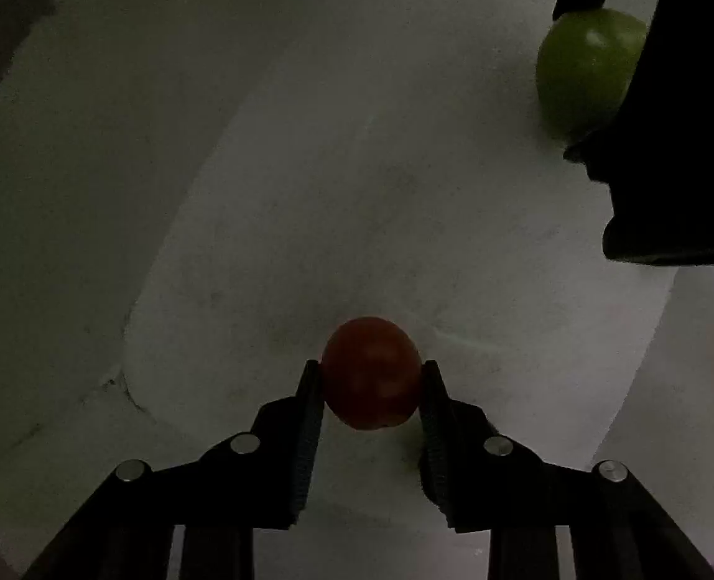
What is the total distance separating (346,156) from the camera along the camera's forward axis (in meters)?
0.160

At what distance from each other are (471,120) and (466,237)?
0.185 ft

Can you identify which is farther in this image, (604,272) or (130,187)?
(604,272)

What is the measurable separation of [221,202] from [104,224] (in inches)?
2.10

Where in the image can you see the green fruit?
(591,69)

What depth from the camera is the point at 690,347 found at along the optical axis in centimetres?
15.0

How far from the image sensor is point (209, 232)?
157 mm

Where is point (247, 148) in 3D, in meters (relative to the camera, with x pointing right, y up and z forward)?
(-0.048, 0.061, 0.155)

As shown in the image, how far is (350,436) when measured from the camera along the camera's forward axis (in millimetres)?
168

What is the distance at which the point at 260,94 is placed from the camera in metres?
0.152

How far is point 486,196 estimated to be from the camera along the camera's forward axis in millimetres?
167

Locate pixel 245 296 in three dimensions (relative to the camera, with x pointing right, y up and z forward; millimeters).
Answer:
(-48, -3, 161)

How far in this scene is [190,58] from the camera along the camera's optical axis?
0.134 metres

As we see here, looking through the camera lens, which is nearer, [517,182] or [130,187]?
[130,187]

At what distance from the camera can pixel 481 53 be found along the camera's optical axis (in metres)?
0.160

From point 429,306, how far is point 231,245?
0.091 m

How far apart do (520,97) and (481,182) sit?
54 millimetres
